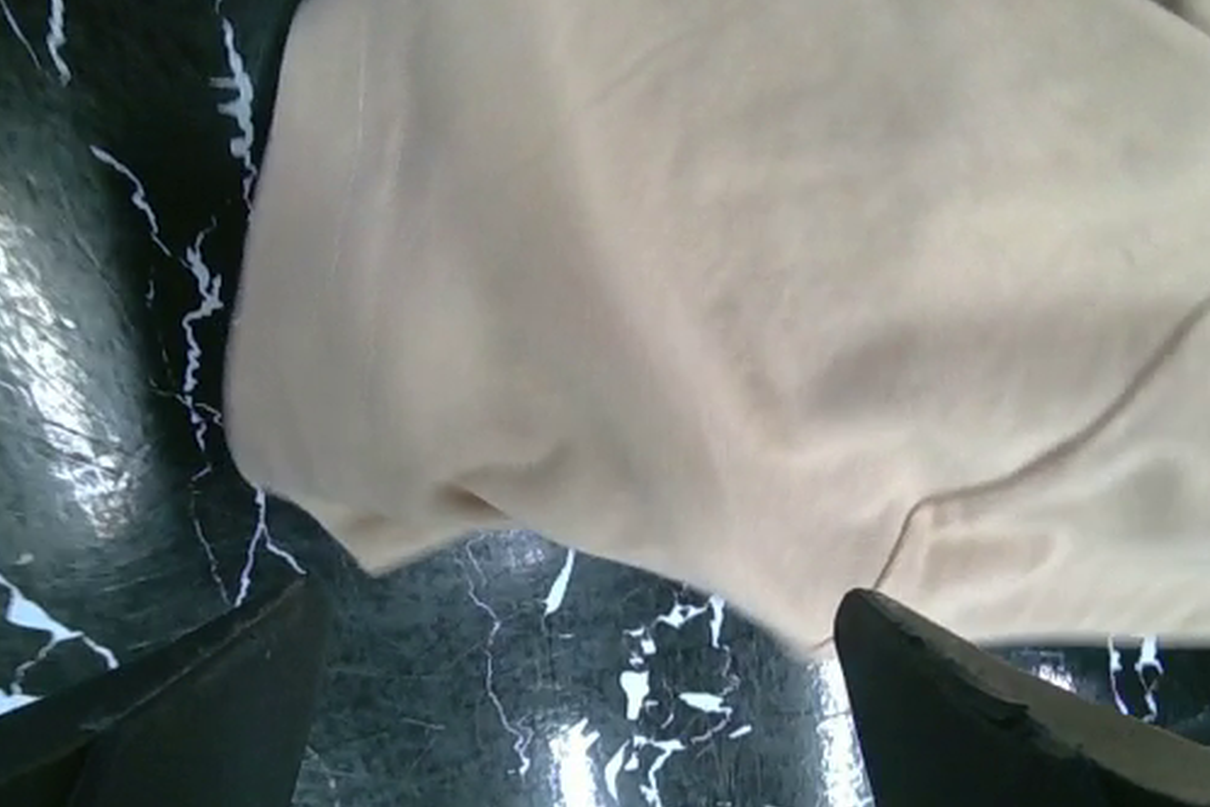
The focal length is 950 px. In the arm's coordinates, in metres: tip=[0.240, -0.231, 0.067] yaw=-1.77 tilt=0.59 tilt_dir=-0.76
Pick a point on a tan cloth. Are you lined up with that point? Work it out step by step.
Tan cloth: at (781, 251)
Spot straight below the gripper: (507, 506)
Gap right in the picture ≈ 0.058 m
Gap up in the picture ≈ 0.048 m
Picture right, in the arm's axes = (cos(yaw), sin(yaw)) = (cos(-1.77), sin(-1.77)) = (-0.198, -0.980)
Picture up, in the arm's axes = (-sin(yaw), cos(yaw)) = (0.980, -0.198)
Move = gap right × picture right + gap up × picture up = 0.058 × (-0.198, -0.980) + 0.048 × (0.980, -0.198) = (0.036, -0.066) m
New position = tip + move = (0.240, -0.231) + (0.036, -0.066) = (0.276, -0.297) m
Distance to move = √(0.036² + (-0.066)²) = 0.075 m
Lined up (within 0.02 m)? 0.075 ≥ 0.02, so no
